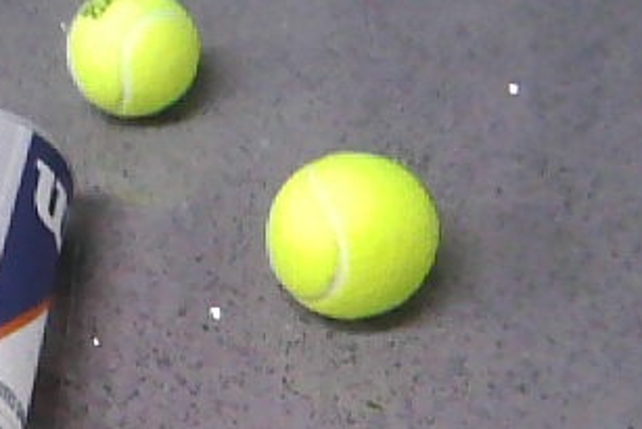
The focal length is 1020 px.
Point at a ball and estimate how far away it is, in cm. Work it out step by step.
Location: (352, 220)
Edge pixels: (266, 236), (438, 236)
Size in pixels = 438 - 266 = 172 px
True size ≈ 6.5 cm
Distance = focal length · true size / size in pixels = 1020 · 6.5 / 172 = 38.5 cm
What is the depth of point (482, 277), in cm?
42.1
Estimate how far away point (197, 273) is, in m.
0.45
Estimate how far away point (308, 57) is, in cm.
55.7
